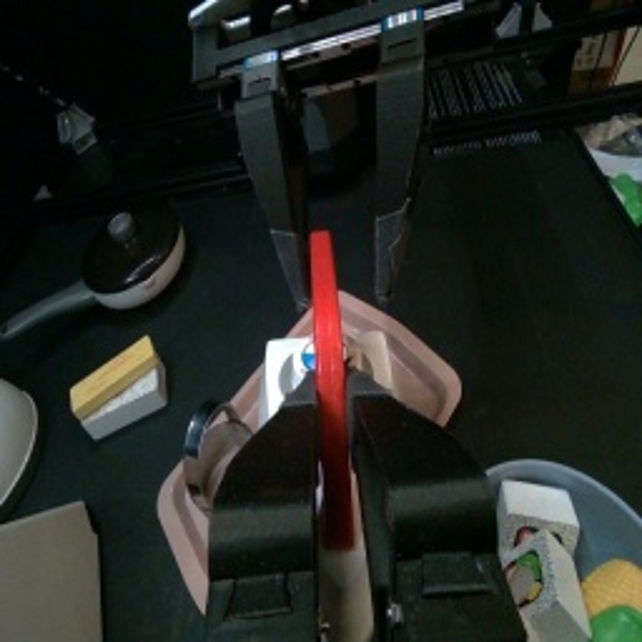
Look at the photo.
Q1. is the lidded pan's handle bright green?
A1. No, the pan's handle is grey.

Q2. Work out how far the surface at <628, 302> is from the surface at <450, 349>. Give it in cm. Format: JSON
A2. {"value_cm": 15.5}

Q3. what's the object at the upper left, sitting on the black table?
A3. a small pan with a lid

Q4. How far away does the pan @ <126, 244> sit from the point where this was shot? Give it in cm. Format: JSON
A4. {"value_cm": 42.2}

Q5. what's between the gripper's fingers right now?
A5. a thin, flat red object

